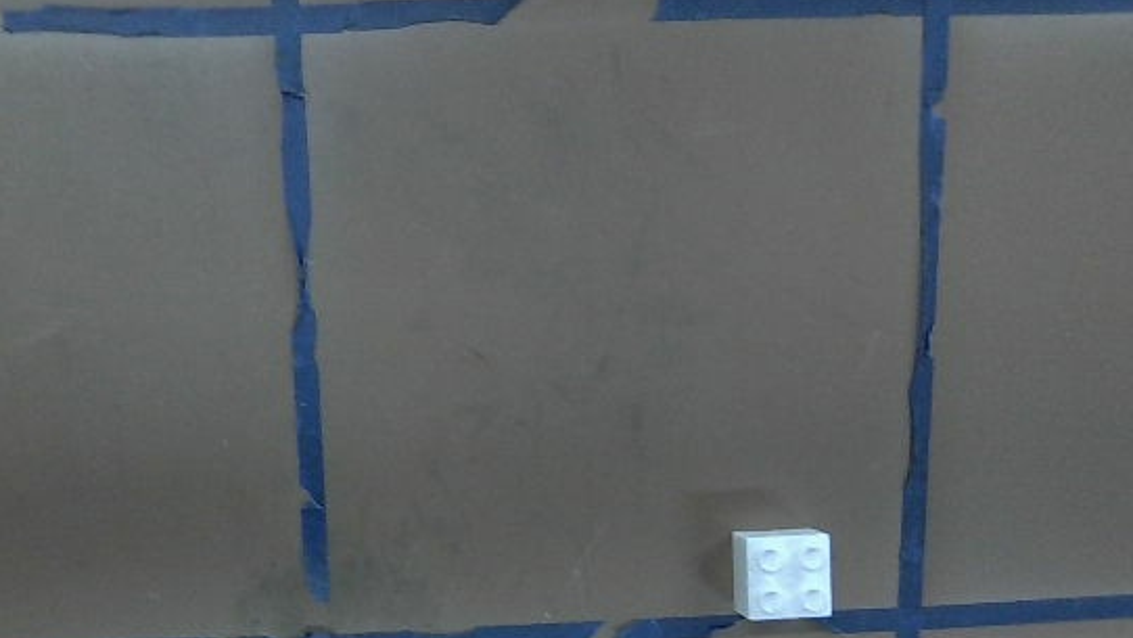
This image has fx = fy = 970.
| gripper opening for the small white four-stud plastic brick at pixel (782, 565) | 4 cm |
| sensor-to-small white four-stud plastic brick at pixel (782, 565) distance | 37 cm |
